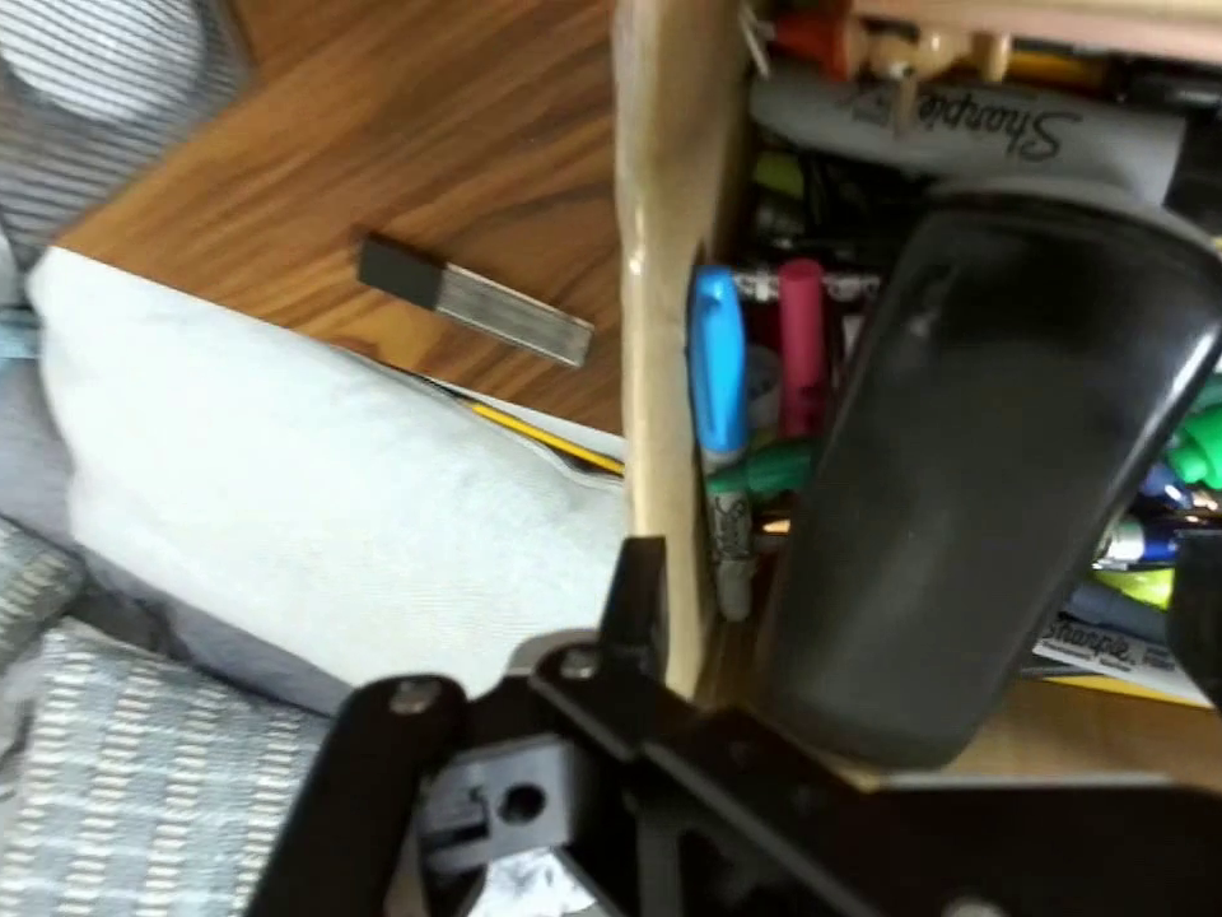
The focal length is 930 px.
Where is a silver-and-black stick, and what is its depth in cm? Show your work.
Pixel: (479, 302)
Endpoints: (356, 251), (588, 347)
Apparent span = √((588 − 356)² + (347 − 251)²) = 251 px
True span ≈ 7.2 cm
Distance from the camera = focal length × true span ÷ apparent span = 930 × 7.2 ÷ 251 = 26.7 cm
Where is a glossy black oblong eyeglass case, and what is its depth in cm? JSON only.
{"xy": [996, 473], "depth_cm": 17.6}
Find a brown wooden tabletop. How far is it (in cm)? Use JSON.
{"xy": [457, 142], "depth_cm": 25.4}
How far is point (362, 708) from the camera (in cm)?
10.5
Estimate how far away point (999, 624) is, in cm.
19.1
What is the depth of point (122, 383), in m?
0.680
